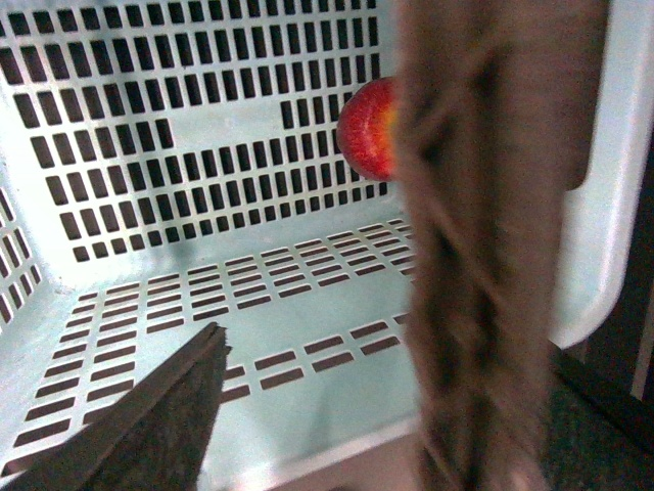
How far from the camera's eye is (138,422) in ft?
0.220

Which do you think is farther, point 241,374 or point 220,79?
point 220,79

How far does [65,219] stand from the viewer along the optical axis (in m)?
0.278

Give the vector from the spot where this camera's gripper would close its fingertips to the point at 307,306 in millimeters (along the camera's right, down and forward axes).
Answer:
(-21, 14, 159)

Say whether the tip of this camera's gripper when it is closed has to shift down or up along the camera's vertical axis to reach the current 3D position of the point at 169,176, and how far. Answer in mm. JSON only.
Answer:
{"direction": "up", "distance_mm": 75}

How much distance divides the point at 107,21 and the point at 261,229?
167 mm

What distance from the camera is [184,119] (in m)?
0.282

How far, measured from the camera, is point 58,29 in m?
0.243

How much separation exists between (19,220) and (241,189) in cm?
14.7

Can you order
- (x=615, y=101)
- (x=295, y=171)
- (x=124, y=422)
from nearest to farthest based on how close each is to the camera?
(x=124, y=422) < (x=615, y=101) < (x=295, y=171)

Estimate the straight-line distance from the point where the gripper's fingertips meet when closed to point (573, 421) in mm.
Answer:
47

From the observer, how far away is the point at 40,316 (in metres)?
0.266

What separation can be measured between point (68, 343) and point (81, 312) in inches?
1.28

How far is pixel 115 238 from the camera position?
0.293m

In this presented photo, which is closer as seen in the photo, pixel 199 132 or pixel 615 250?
pixel 615 250

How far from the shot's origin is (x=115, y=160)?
0.277 metres

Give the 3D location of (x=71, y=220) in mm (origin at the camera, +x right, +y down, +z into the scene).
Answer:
(-176, -21, 279)

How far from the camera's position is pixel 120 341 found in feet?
0.813

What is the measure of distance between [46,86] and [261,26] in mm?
142

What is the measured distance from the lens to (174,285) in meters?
0.298

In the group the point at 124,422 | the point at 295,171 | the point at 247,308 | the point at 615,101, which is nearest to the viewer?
the point at 124,422

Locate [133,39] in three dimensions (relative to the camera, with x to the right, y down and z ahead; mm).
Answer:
(-123, -134, 256)

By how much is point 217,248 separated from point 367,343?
0.151 metres

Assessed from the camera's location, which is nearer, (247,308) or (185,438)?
(185,438)

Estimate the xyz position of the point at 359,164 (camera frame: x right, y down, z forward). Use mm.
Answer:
(24, -63, 295)

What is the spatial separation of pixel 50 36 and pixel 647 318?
2.061 ft

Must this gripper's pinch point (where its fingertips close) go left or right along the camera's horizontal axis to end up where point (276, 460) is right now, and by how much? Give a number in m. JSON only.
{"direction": "left", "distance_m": 0.030}
